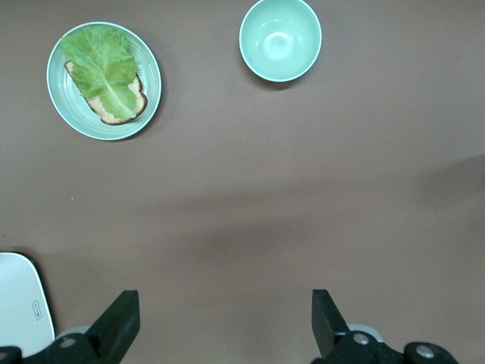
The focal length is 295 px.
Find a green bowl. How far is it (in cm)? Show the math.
Position in the image: (280, 39)
Edge pixels: (239, 41), (321, 41)
Span in pixels = 321 - 239 = 82 px
Physical span ≈ 13.6 cm
Distance from the camera = focal length * physical span / span in pixels = 295 * 13.6 / 82 = 48.9 cm
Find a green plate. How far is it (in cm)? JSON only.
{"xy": [61, 98], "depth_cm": 52.3}
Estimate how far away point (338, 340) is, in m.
0.11
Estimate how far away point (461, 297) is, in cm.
61.8
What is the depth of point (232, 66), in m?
0.54
